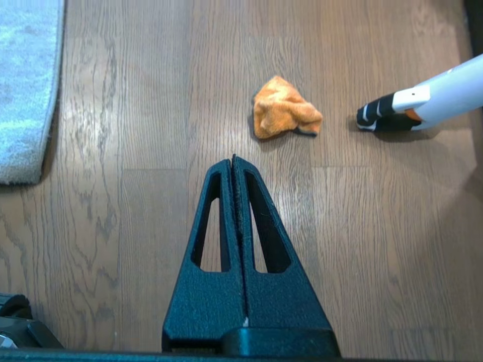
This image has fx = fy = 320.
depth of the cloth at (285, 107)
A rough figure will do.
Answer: 59 cm
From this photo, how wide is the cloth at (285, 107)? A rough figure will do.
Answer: 12 cm
